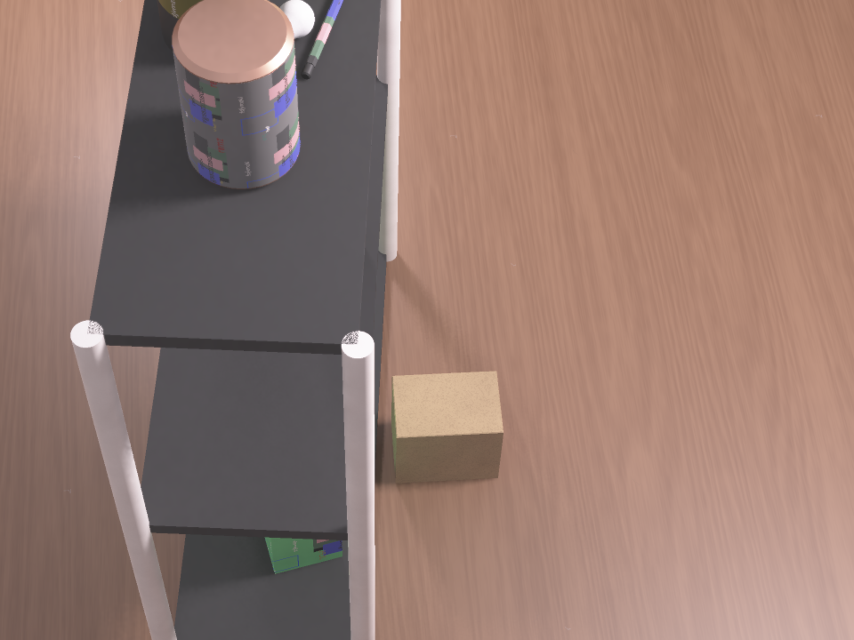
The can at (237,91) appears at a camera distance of 3 feet.
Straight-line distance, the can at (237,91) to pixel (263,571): 2 feet.
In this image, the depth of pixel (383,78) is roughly 5 feet.
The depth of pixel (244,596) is 5 feet.
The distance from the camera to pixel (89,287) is 6 feet.
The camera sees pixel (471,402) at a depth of 5 feet.
